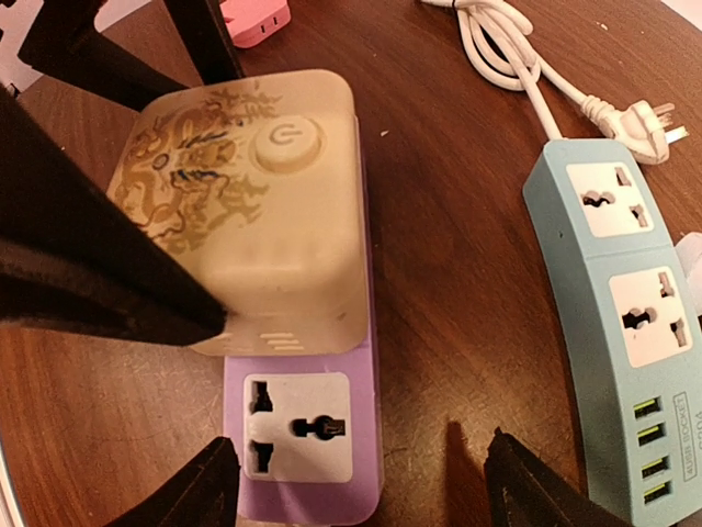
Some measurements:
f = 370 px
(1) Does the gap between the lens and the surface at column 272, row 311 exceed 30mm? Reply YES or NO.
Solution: YES
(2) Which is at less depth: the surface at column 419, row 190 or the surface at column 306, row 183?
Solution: Of the surface at column 306, row 183 and the surface at column 419, row 190, the one nearer the lens is the surface at column 306, row 183.
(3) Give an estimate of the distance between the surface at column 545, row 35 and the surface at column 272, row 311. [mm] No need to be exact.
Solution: The vector from the surface at column 545, row 35 to the surface at column 272, row 311 has a length of 279mm.
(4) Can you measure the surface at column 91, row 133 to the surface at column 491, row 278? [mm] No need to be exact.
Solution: The Euclidean distance from the surface at column 91, row 133 to the surface at column 491, row 278 measures 288mm.
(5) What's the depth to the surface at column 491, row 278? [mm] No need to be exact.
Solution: The surface at column 491, row 278 sits 148mm from the camera.
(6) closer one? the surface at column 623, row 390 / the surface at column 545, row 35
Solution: Checking the surface at column 623, row 390 against the surface at column 545, row 35, the one with less depth is the surface at column 623, row 390.
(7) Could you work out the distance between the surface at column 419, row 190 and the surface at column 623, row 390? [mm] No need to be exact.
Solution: The vector from the surface at column 419, row 190 to the surface at column 623, row 390 has a length of 120mm.
